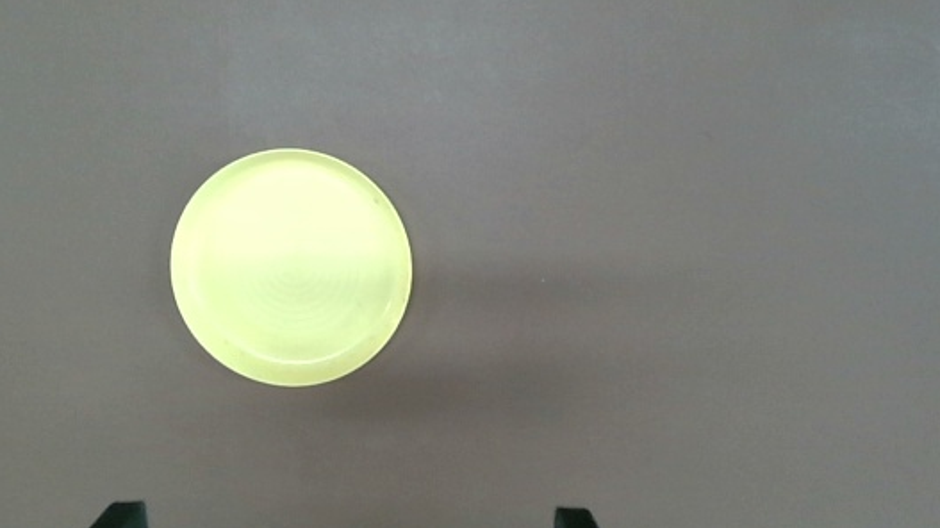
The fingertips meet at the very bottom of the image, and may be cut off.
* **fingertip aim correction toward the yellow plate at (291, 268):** Left by 7.3 centimeters; up by 1.7 centimeters
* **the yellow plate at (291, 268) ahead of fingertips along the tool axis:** 38.8 centimeters
